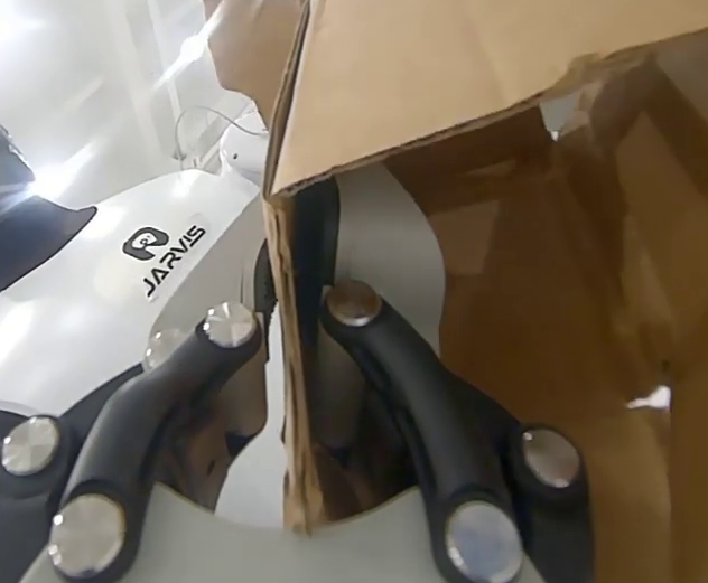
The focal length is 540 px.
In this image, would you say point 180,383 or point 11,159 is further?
point 11,159

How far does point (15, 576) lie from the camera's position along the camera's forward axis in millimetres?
64

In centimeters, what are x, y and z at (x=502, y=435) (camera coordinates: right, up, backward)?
(2.0, -1.9, -8.3)

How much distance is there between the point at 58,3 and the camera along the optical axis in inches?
130.84

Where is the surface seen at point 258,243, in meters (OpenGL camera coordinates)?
(-0.018, 0.009, -0.103)

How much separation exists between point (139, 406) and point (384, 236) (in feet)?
0.159

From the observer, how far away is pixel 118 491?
6.8 cm

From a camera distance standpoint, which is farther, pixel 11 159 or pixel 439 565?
pixel 11 159

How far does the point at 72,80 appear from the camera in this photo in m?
3.698

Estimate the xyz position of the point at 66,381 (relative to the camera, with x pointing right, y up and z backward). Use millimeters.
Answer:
(-196, -64, -364)

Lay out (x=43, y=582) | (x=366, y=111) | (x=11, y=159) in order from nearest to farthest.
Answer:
(x=43, y=582) < (x=366, y=111) < (x=11, y=159)

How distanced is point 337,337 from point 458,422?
2.0cm

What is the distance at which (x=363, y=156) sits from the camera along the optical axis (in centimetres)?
8.2

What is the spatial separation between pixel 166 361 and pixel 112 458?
17mm

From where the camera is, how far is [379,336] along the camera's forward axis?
0.273 ft

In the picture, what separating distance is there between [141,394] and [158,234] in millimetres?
354

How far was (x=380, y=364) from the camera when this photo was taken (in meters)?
0.081

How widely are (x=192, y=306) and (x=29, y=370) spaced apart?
35.0 centimetres

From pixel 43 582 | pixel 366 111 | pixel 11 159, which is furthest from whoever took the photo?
pixel 11 159

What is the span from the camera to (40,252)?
43.6 centimetres

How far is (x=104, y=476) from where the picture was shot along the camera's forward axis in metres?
0.069

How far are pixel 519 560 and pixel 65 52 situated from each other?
4.479 metres
